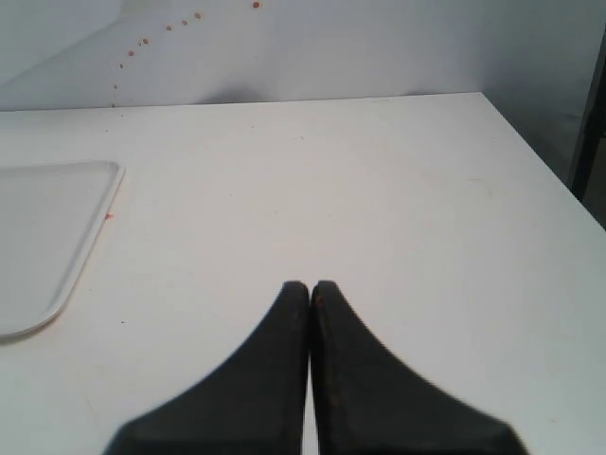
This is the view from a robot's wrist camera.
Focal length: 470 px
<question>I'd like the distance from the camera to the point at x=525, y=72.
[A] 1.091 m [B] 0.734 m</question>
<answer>B</answer>
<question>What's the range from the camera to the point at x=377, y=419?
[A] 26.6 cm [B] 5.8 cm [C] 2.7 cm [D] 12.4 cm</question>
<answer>B</answer>
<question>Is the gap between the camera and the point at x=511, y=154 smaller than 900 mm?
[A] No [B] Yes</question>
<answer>B</answer>
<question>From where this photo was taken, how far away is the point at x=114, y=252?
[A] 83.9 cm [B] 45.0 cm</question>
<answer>B</answer>
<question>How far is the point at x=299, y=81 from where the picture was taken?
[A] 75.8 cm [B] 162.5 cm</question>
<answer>A</answer>
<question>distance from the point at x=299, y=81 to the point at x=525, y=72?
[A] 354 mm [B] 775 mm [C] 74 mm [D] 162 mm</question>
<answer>A</answer>
